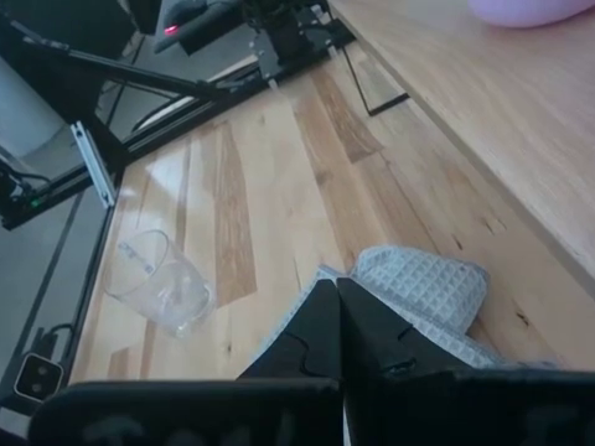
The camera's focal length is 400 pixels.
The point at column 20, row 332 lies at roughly 205.3 cm from the camera.
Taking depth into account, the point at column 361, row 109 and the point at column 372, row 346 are 48.1 cm apart.
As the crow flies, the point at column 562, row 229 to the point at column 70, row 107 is 70.8 cm.
